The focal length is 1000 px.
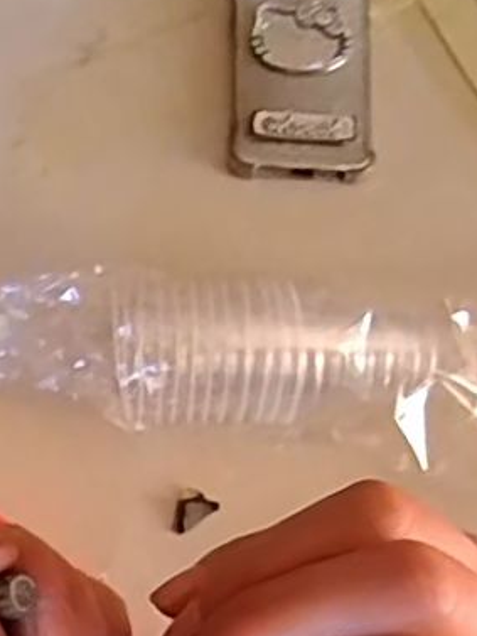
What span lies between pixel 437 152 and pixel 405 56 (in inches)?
2.40

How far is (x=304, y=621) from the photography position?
0.168m

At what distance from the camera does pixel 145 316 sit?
435mm

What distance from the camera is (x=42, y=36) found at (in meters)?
0.566

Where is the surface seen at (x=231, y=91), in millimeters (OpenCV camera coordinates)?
(-5, -119, 555)

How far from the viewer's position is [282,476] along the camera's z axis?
47.0 centimetres

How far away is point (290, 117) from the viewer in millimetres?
542

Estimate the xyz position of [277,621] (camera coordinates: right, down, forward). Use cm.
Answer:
(0.7, 5.2, 16.9)

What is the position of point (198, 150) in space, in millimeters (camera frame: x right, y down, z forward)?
(-22, -86, 538)

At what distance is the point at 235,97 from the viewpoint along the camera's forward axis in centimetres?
55.3

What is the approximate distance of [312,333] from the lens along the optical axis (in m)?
0.443

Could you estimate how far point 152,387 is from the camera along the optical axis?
0.434m

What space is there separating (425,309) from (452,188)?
0.301ft

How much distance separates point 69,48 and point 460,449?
30.1 centimetres

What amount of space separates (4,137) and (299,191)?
158 millimetres

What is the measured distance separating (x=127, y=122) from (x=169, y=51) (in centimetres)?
5.2

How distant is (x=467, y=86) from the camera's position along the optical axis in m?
0.585

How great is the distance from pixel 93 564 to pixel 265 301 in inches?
5.63
